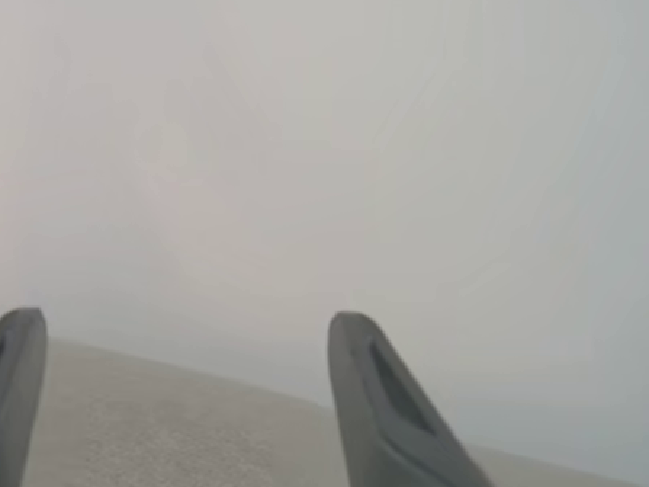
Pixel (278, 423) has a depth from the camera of 43.6 cm.
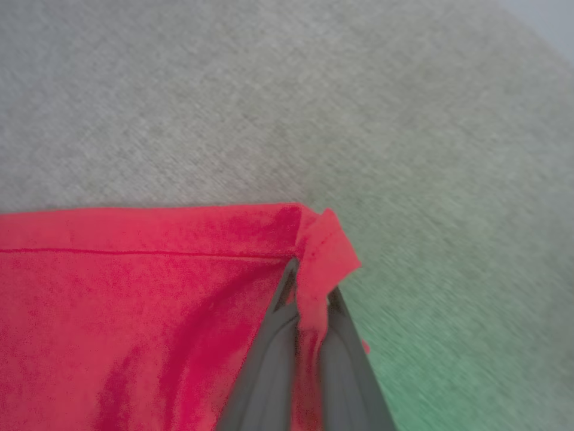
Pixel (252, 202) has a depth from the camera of 11.0 cm.
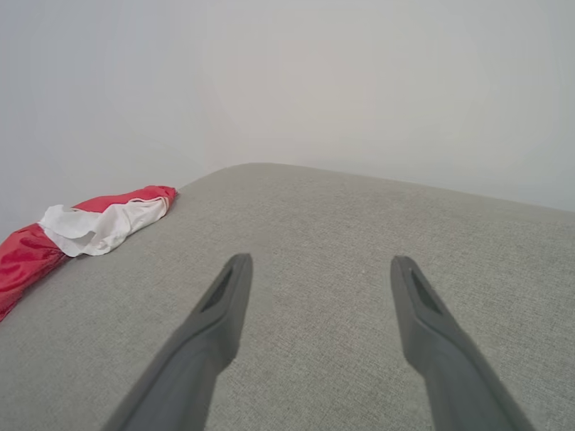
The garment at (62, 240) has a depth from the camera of 44.8 cm.
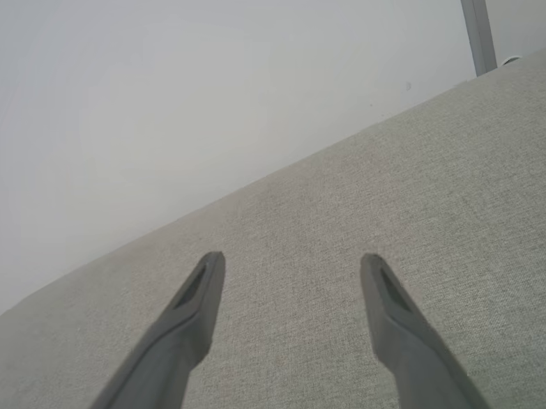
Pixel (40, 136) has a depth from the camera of 59.7 cm.
